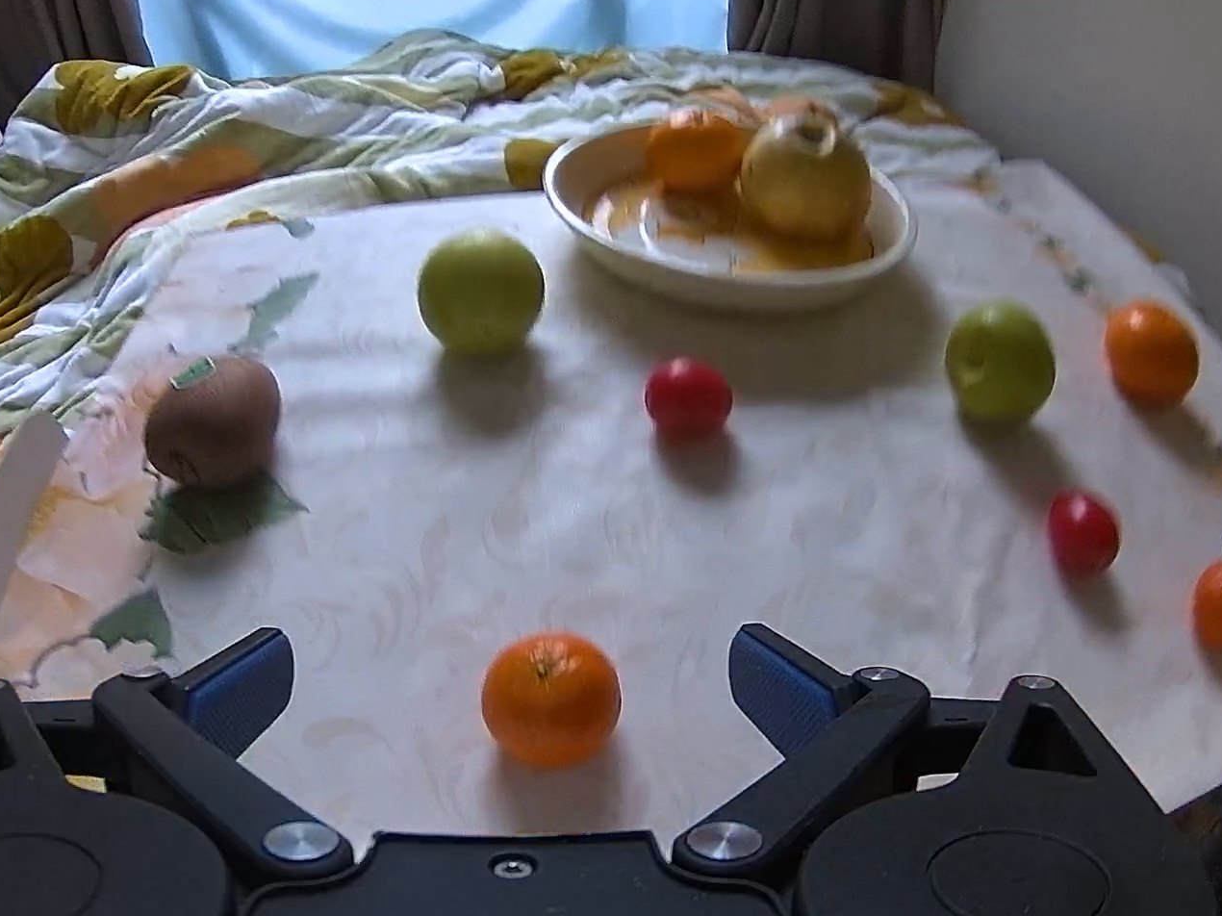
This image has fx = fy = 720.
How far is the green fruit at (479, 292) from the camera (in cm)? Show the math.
True span ≈ 5.2 cm
Endpoints: (418, 292), (544, 292)
Span in pixels = 544 - 418 = 126 px
Distance from the camera = focal length · true span / span in pixels = 720 · 5.2 / 126 = 29.7 cm
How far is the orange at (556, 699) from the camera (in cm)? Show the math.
True span ≈ 3.6 cm
Endpoints: (481, 699), (620, 699)
Span in pixels = 620 - 481 = 139 px
Distance from the camera = focal length · true span / span in pixels = 720 · 3.6 / 139 = 18.6 cm
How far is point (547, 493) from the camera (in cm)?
25.4
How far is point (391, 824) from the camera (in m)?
0.178
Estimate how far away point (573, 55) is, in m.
1.153
